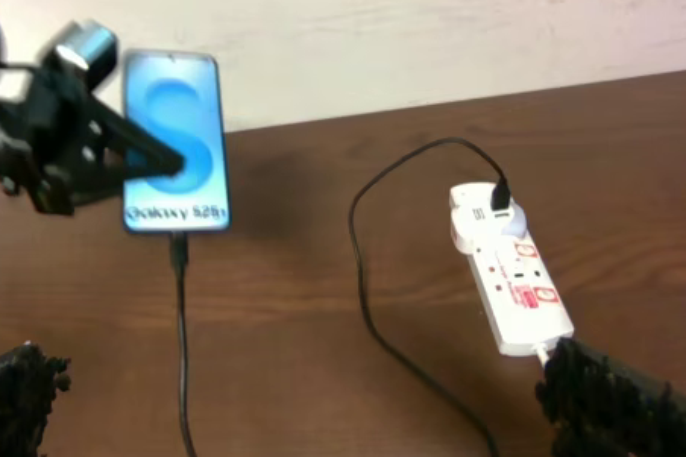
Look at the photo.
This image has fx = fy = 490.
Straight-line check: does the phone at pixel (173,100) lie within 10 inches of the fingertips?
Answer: No
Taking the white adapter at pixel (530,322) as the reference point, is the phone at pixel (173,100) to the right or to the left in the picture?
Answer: left
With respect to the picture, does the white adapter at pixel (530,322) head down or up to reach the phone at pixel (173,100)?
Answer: up
